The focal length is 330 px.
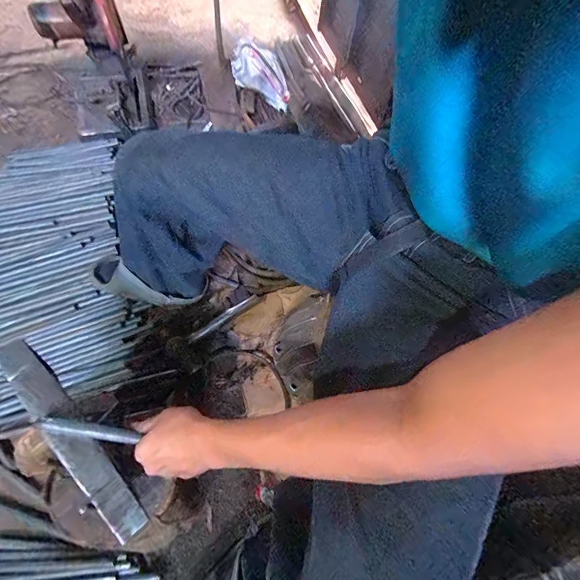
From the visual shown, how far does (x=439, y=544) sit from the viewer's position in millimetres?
275

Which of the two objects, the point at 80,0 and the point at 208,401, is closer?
the point at 208,401

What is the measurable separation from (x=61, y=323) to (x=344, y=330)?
720 mm

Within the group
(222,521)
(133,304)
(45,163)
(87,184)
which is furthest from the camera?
(45,163)

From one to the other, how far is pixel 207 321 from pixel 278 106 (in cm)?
102.8

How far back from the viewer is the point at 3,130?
4.041 ft

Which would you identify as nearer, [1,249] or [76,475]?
[76,475]

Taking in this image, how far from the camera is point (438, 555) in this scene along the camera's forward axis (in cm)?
26.9

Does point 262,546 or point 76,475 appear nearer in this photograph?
point 76,475

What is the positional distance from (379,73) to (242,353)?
1145 millimetres

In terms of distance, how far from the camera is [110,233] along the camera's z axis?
2.862 feet

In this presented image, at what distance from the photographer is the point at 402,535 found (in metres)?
0.289

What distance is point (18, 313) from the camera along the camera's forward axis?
77.7cm

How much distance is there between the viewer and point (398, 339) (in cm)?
37.9

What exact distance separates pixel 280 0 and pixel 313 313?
2.326 metres

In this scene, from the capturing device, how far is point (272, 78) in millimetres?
1357

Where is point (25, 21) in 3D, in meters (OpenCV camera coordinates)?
(-1.347, -1.368, 1.666)

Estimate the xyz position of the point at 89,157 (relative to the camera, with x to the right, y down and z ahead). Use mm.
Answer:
(-639, -422, 1042)

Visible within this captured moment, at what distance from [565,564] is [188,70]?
1880 mm

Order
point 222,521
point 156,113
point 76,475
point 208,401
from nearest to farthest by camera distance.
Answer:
point 76,475
point 222,521
point 208,401
point 156,113

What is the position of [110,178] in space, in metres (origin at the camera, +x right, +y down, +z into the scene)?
(-0.523, -0.324, 0.951)

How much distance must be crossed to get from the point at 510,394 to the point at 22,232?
1.058 m

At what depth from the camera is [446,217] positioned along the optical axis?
1.112 ft
